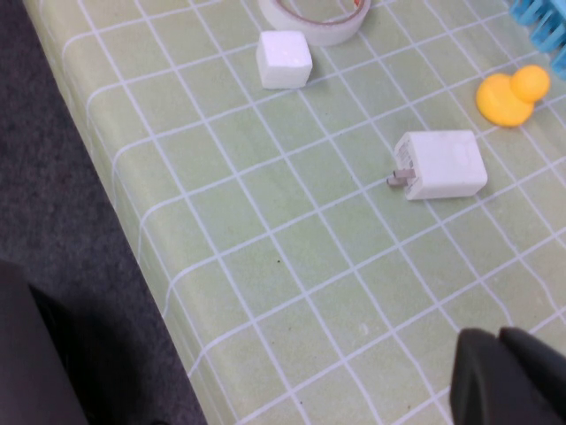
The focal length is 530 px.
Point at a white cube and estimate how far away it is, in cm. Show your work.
Location: (284, 57)
Endpoints: (284, 31), (284, 88)
Apparent span = 88 - 31 = 57 px
True span ≈ 4.0 cm
Depth = focal length × true span / apparent span = 530 × 4.0 / 57 = 37.2 cm
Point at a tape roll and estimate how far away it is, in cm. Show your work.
Location: (319, 33)
Endpoints: (270, 23), (361, 23)
Apparent span = 361 - 270 = 91 px
True span ≈ 7.2 cm
Depth = focal length × true span / apparent span = 530 × 7.2 / 91 = 41.9 cm
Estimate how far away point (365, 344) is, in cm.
33.8
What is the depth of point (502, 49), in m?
0.465
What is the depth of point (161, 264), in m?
0.338
